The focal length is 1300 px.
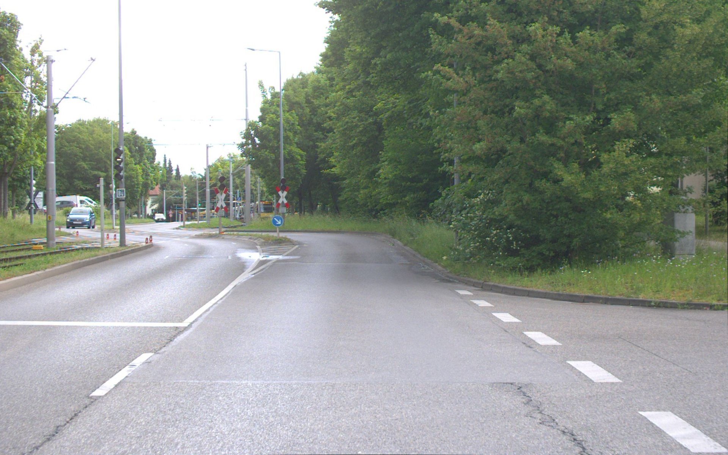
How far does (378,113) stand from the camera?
60.1m

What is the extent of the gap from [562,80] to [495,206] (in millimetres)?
2892

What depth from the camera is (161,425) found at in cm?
900

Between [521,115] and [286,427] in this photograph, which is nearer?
[286,427]

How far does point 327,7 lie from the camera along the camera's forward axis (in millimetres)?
31700

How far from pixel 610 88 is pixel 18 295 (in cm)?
1167

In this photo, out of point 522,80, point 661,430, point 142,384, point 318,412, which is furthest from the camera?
point 522,80

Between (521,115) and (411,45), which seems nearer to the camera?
(521,115)

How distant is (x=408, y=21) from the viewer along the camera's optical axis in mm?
31029

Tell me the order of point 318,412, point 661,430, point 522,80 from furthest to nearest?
point 522,80, point 318,412, point 661,430

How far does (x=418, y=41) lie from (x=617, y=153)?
266 inches

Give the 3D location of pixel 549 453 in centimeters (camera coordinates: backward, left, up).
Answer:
(-813, -118, -144)

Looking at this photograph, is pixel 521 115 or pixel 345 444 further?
pixel 521 115

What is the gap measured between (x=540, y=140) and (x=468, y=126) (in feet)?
18.6

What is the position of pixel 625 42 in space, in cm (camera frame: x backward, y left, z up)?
(-2813, -570, 387)

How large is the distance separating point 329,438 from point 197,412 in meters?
1.60

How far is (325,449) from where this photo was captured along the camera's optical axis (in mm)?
8251

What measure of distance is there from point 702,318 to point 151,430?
11069 millimetres

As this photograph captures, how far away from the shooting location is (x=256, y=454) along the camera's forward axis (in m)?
8.04

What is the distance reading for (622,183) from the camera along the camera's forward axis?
79.0 feet

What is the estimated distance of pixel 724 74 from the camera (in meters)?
26.1

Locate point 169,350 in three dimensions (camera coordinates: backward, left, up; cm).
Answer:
(-1395, 207, -136)

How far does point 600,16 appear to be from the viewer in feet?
85.6
